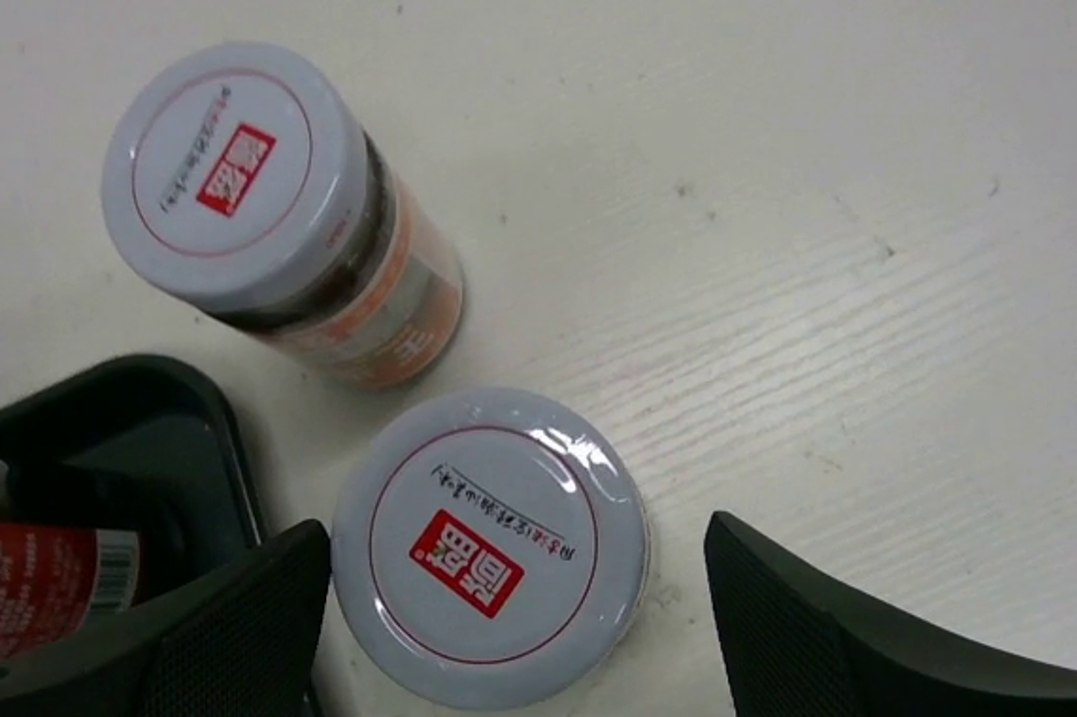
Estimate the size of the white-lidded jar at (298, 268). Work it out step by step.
True size ≈ 10.2 cm
Edges: (157, 76), (384, 384)
Size in pixels = √((384 − 157)² + (384 − 76)²) = 383 px
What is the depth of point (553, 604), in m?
0.14
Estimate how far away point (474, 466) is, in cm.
14.5
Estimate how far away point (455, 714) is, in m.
0.23
